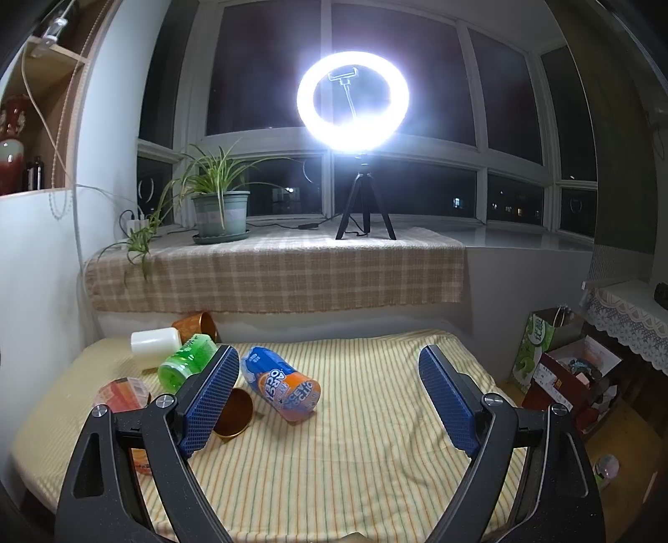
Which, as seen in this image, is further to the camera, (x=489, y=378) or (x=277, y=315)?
(x=277, y=315)

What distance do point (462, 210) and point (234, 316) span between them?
1316 millimetres

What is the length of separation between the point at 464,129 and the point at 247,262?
140.6cm

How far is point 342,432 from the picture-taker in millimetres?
284

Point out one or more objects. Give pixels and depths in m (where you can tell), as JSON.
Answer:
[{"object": "tripod", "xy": [365, 189]}, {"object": "blue-orange cup", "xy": [283, 386], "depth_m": 0.295}, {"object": "orange-gold cup", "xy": [234, 413], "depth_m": 0.285}]

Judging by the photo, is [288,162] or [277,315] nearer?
[277,315]

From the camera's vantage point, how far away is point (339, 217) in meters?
1.175

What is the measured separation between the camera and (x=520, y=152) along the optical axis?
1.173 meters

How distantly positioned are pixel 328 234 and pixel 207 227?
0.956ft

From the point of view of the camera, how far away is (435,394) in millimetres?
89

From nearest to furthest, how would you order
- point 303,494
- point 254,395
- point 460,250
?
point 303,494 → point 254,395 → point 460,250

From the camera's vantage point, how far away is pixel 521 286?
0.548 m

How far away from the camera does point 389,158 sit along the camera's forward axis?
1169 mm

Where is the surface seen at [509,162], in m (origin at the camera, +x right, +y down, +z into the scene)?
(1.106, -0.709, 1.176)

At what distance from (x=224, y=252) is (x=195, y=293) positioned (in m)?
0.110

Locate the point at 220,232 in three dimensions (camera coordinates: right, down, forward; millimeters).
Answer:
(-250, -104, 545)

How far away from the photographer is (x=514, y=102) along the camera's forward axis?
106.7cm

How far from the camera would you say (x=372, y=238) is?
0.549 meters
